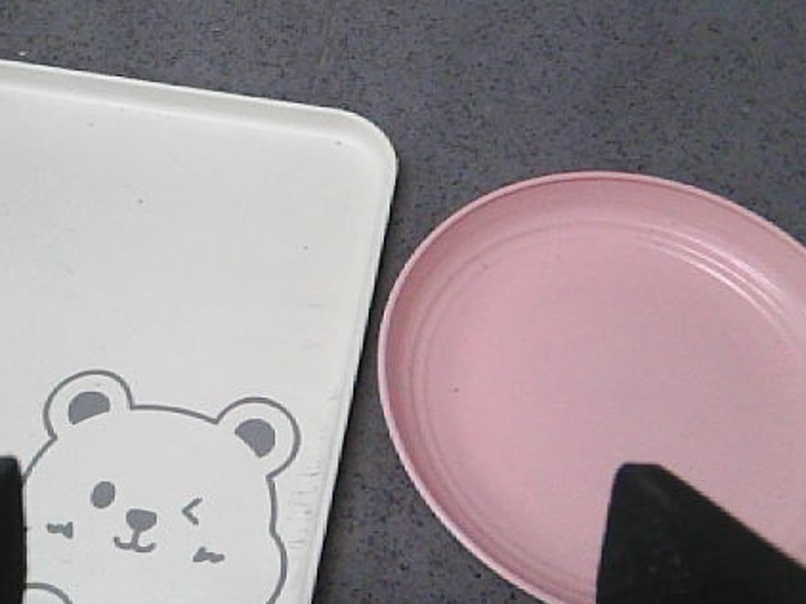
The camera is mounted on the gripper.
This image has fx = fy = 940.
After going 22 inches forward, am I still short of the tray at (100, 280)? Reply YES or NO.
NO.
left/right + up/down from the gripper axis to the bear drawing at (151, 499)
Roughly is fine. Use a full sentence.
The alignment correction needed for the bear drawing at (151, 499) in the gripper's own frame is 6 centimeters to the left and 14 centimeters down.
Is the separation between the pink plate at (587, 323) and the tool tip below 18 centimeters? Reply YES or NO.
NO.
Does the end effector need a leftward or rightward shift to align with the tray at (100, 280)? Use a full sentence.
Relative to the gripper, the tray at (100, 280) is on the left.
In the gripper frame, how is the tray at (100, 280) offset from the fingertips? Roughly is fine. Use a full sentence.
In the end effector's own frame, reaching the tray at (100, 280) takes a move of 10 centimeters to the left, 8 centimeters down and 29 centimeters forward.
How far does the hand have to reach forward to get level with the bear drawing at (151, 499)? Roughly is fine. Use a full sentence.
Only counting the approach direction, the bear drawing at (151, 499) is forward of the fingertip plane by 21 centimeters.
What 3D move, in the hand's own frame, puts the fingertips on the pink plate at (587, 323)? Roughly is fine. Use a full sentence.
Measured from the fingertips in the tool frame, the pink plate at (587, 323) lies 12 centimeters to the right, 9 centimeters down and 27 centimeters forward.
